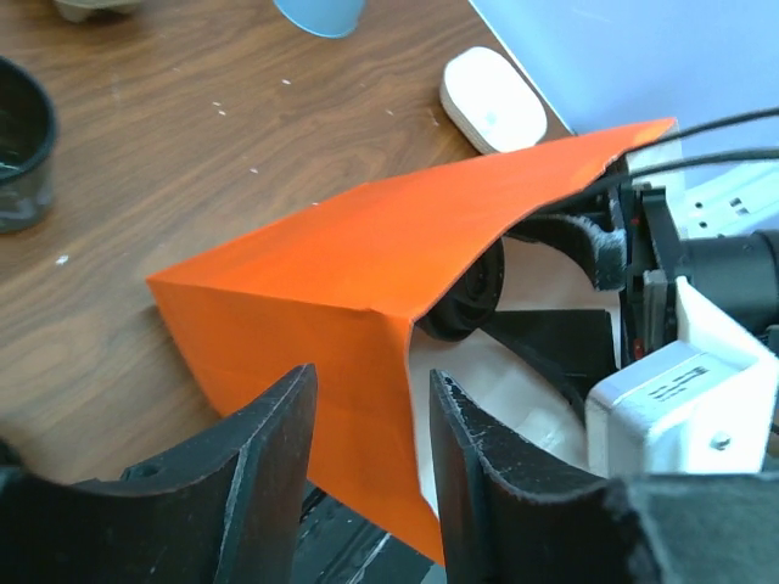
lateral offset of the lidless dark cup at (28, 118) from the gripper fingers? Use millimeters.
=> left: 224 mm
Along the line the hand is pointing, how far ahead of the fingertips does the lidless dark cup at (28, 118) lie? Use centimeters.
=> 20.3 cm
